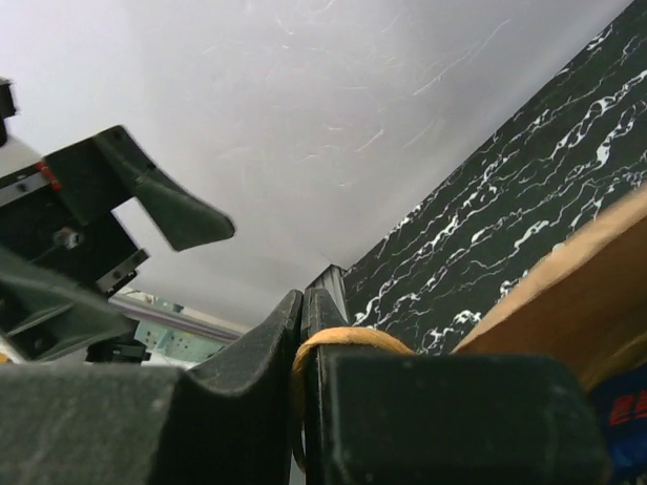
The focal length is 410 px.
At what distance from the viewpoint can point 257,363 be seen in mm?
77

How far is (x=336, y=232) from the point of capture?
822 millimetres

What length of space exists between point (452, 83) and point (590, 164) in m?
0.237

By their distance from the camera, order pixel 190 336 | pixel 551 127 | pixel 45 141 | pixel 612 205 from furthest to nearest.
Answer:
pixel 190 336
pixel 45 141
pixel 551 127
pixel 612 205

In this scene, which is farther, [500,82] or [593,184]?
[500,82]

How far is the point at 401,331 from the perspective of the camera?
65.7 cm

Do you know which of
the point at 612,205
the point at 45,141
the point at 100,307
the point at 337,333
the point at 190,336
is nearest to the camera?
the point at 337,333

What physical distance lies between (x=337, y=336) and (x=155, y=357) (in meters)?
1.064

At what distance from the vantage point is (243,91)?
616 millimetres

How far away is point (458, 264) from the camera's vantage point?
622mm

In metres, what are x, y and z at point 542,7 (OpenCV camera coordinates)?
(0.310, -0.332, 0.579)

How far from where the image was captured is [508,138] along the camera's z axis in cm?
64.2

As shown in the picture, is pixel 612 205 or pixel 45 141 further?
pixel 45 141

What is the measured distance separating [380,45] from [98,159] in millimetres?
446

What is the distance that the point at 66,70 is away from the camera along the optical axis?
0.576m

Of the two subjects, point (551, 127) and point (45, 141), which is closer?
point (551, 127)

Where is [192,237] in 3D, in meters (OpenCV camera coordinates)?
(-0.095, -0.003, 0.301)

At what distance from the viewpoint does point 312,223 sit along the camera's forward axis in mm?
802

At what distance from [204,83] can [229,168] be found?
0.147 metres

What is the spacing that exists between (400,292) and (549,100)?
1.220 ft

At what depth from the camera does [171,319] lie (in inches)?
35.97

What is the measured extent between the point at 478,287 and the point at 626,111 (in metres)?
0.285

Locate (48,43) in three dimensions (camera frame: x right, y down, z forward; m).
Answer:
(-0.367, -0.266, 0.552)
